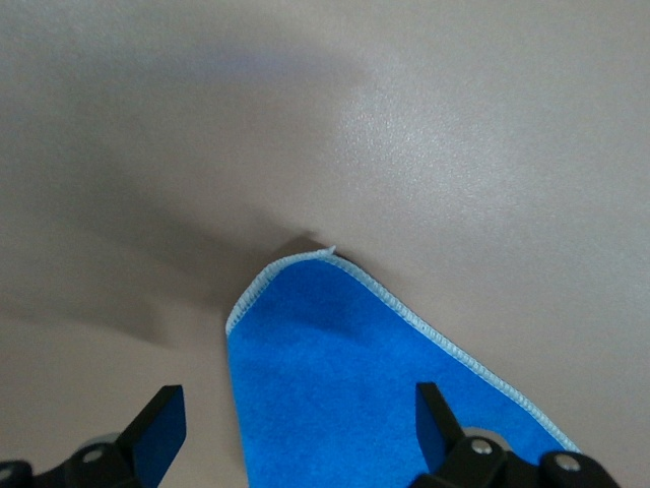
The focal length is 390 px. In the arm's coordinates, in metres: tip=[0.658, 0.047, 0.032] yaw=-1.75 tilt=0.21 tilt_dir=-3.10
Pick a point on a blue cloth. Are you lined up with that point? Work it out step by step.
Blue cloth: pixel (328, 353)
Going straight down, the gripper lands at: (301, 349)
Offset right in the image ≈ 0.013 m
Offset up in the image ≈ -0.004 m
Image right, in the arm's axes = (cos(yaw), sin(yaw)) = (cos(-1.75), sin(-1.75)) = (-0.178, -0.984)
Image up, in the arm's axes = (-sin(yaw), cos(yaw)) = (0.984, -0.178)
Move = offset right × image right + offset up × image up = 0.013 × (-0.178, -0.984) + (-0.004) × (0.984, -0.178) = (-0.006, -0.012) m
Target = tip + move = (0.658, 0.047) + (-0.006, -0.012) = (0.652, 0.035) m
Distance to move = √((-0.006)² + (-0.012)²) = 0.013 m
Lined up (within 0.02 m)? 0.013 < 0.02, so yes
